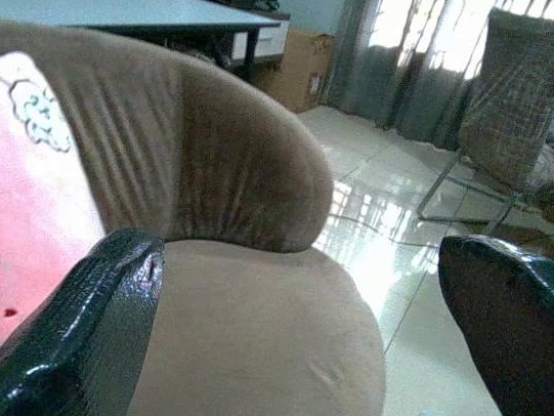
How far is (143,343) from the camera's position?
0.09m

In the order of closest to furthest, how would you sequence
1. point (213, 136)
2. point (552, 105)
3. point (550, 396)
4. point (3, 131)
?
point (550, 396) < point (3, 131) < point (213, 136) < point (552, 105)

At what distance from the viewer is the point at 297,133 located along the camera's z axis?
82.9 centimetres

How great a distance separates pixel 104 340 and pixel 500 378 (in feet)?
0.25

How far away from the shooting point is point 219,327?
2.066ft

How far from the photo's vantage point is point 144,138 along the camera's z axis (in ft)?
2.42

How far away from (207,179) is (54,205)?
36.7cm

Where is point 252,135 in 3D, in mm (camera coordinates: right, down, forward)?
(-48, -139, 801)

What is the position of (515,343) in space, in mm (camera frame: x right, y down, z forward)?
(44, 25, 77)

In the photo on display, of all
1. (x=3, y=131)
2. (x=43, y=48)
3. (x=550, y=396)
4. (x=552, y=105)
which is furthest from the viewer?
(x=552, y=105)

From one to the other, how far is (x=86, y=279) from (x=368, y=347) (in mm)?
688

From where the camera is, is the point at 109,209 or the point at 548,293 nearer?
the point at 548,293

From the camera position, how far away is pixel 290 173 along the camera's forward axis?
81.3 centimetres

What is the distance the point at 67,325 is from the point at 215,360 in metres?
0.55

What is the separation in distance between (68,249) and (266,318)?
32.8 centimetres

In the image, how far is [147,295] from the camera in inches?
3.48

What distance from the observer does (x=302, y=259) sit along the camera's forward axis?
2.872 ft

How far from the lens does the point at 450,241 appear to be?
0.333 ft

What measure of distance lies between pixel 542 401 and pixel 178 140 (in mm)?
760

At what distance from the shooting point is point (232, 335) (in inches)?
24.43

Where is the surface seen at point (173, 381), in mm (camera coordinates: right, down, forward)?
(-135, 226, 535)

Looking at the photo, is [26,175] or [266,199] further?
[266,199]

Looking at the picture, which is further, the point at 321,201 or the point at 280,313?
the point at 321,201
